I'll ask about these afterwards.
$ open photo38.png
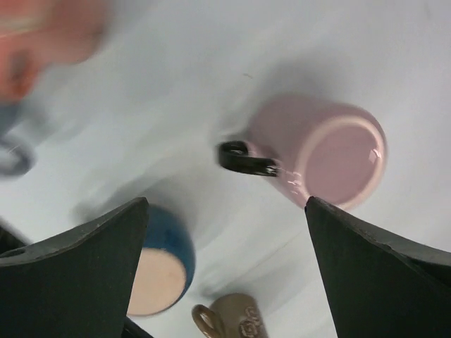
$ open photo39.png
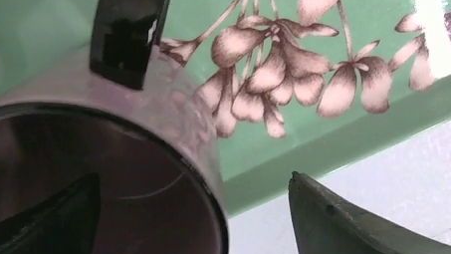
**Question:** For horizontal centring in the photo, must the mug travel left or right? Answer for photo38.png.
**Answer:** Left.

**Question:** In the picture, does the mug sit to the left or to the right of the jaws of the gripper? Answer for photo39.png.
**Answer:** Left.

